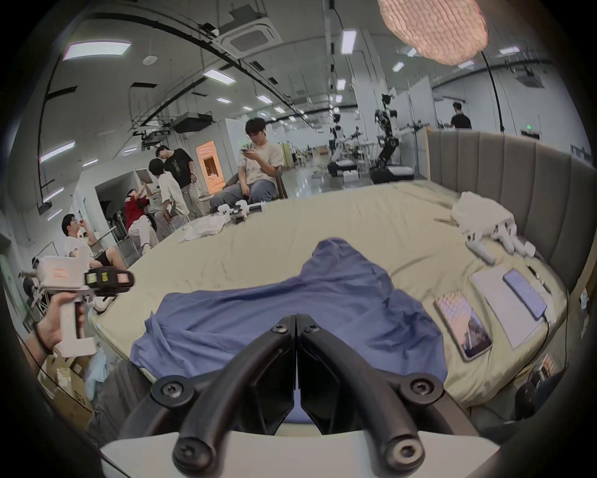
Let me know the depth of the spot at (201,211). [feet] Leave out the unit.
8.7
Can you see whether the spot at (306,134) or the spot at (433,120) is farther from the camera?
spot at (306,134)
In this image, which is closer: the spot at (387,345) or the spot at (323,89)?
spot at (387,345)
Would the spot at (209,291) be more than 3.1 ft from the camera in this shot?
no
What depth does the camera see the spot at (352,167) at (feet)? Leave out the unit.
12.1
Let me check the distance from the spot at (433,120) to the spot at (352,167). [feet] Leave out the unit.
7.0
